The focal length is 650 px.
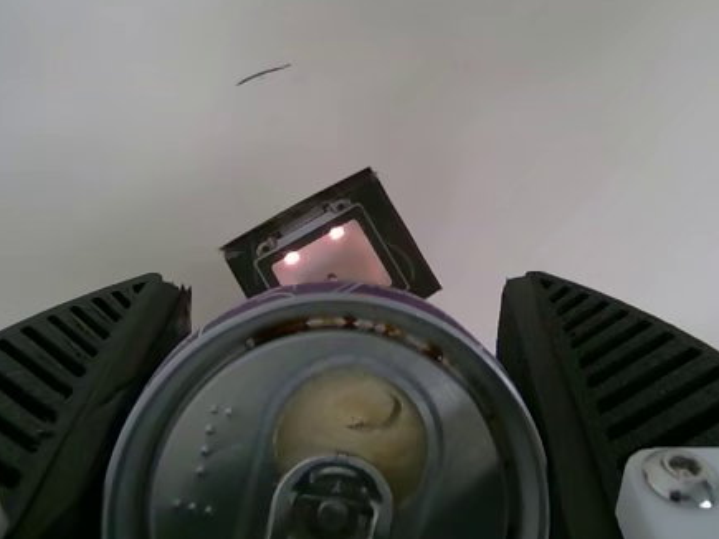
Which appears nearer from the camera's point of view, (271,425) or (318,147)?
(271,425)

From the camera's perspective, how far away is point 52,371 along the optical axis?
0.095 metres

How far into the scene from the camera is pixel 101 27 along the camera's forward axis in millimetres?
267

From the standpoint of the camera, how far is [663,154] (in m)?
0.267

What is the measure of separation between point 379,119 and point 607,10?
112mm

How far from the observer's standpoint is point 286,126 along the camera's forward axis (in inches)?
10.47

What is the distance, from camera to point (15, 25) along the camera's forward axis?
26.7 centimetres

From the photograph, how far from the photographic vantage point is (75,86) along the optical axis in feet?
0.871

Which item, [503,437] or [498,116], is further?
[498,116]

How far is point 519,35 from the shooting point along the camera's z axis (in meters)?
0.270

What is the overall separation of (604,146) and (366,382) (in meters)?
0.214

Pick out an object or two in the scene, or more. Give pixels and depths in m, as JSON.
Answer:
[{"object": "scanner", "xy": [333, 253], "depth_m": 0.263}, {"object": "purple can", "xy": [481, 510], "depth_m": 0.087}]

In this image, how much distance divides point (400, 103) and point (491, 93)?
3.9 cm

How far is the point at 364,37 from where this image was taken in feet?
0.881

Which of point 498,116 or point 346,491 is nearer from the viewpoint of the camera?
point 346,491

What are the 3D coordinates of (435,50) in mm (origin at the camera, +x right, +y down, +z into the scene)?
(33, -93, 269)

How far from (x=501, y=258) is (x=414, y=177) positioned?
1.94 inches

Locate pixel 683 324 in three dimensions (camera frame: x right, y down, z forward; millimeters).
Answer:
(136, 23, 264)
